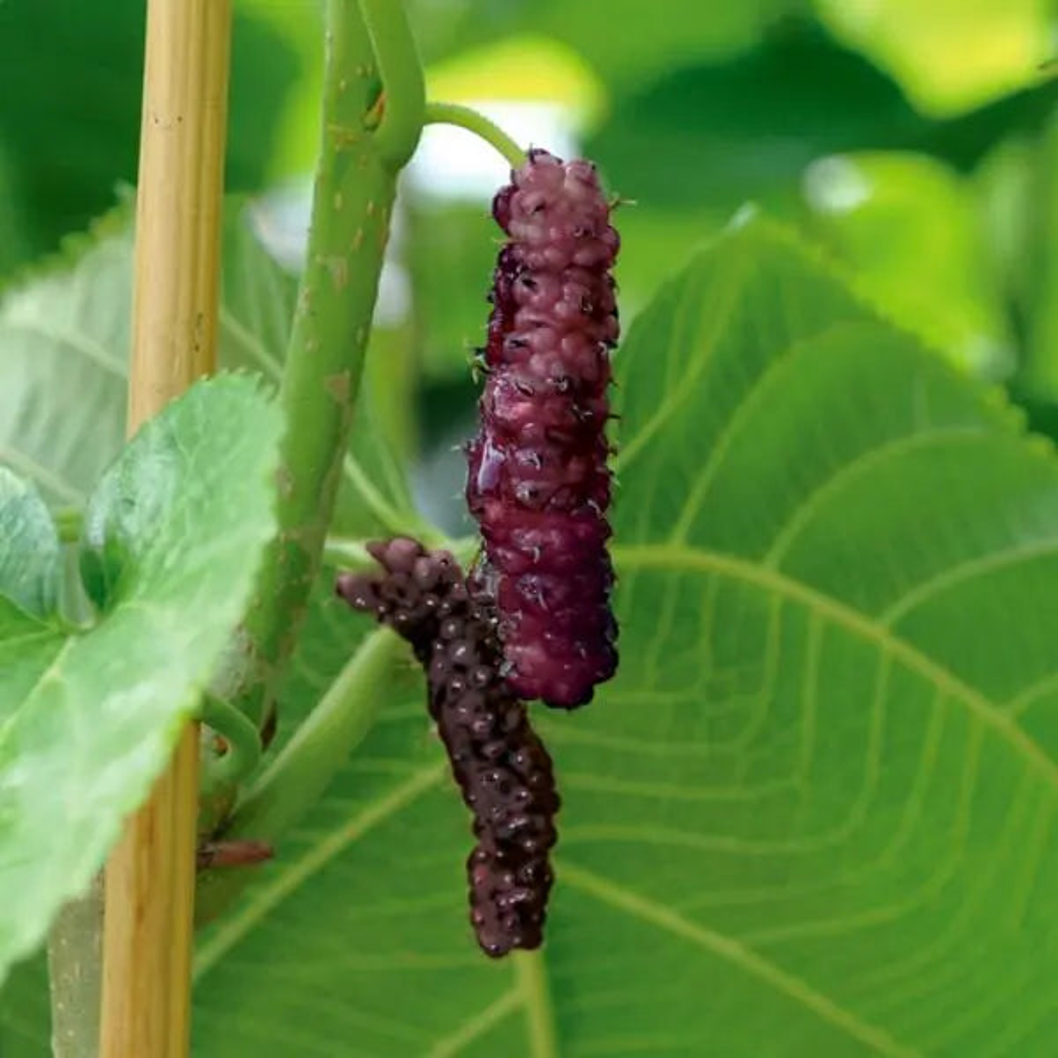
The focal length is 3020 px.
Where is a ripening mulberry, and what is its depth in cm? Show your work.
Pixel: (547, 431)
Opposite edges: (547, 700), (552, 156)
Size in pixels = sqrt((552 - 547)^2 + (700 - 156)^2) = 544 px
Physical size ≈ 7.5 cm
Depth = focal length * physical size / size in pixels = 3020 * 7.5 / 544 = 41.6 cm
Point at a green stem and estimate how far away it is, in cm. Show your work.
Pixel: (305, 760)
Opposite edges: (196, 916), (394, 637)
Size in pixels = sqrt((394 - 196)^2 + (916 - 637)^2) = 342 px
Physical size ≈ 5.4 cm
Depth = focal length * physical size / size in pixels = 3020 * 5.4 / 342 = 47.7 cm
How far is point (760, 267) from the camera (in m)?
0.543
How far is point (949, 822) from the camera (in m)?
0.552
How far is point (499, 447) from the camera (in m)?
0.417
